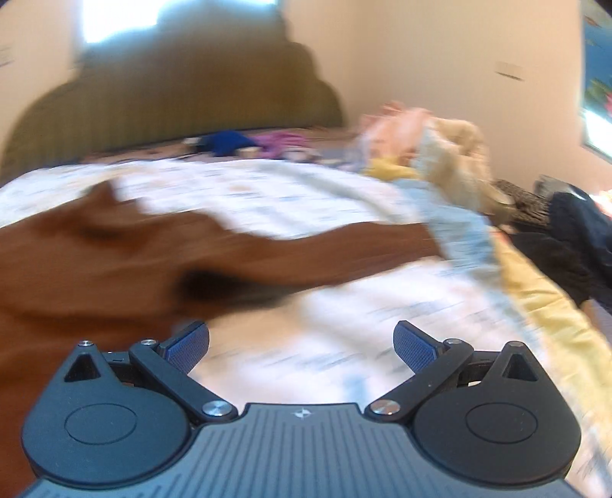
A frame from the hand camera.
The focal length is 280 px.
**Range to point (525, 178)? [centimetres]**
Approx. 129.6 cm.

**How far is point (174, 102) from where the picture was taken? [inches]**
Approx. 41.0 in.

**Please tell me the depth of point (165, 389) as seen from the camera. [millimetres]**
Approx. 62 mm.

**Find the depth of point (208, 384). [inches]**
Approx. 6.6 in.

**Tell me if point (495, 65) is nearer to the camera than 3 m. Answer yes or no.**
Yes.

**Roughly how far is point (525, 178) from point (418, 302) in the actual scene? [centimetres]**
Approx. 172.1 cm.

